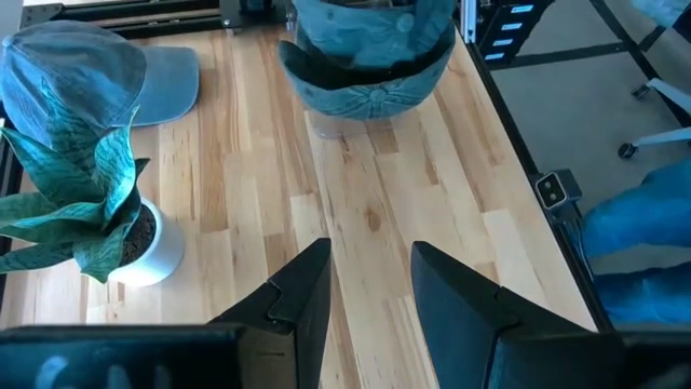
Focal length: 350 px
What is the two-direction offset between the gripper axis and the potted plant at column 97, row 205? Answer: 9 inches to the left; 2 inches down
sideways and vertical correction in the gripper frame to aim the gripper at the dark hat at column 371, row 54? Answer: 1 inch to the right; 3 inches up
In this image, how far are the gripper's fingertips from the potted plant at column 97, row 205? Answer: 12 inches
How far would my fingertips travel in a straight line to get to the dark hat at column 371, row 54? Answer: 12 inches
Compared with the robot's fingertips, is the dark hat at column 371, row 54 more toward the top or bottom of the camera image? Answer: top
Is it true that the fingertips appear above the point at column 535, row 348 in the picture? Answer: yes
